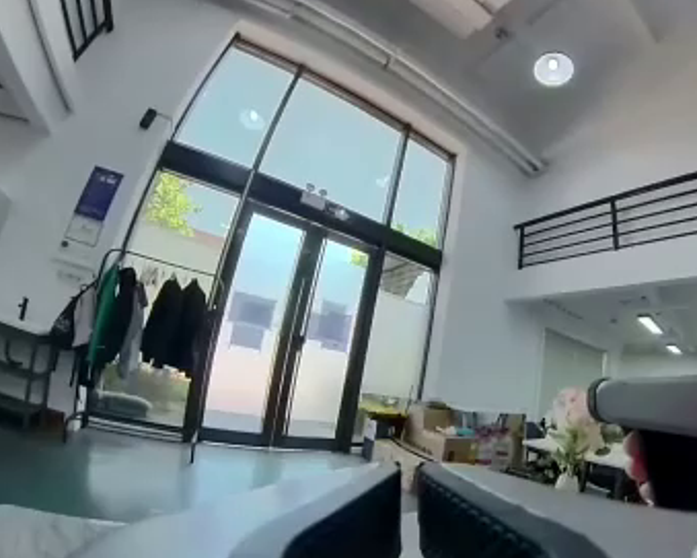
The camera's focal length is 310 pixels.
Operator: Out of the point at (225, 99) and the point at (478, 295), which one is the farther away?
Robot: the point at (478, 295)
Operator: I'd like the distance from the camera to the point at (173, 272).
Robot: 269cm
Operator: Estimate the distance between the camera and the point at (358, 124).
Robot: 405cm
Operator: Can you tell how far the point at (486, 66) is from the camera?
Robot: 416cm
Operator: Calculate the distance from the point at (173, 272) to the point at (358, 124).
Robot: 292cm
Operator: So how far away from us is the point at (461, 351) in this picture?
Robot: 374cm
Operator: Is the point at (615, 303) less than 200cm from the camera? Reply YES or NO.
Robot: NO
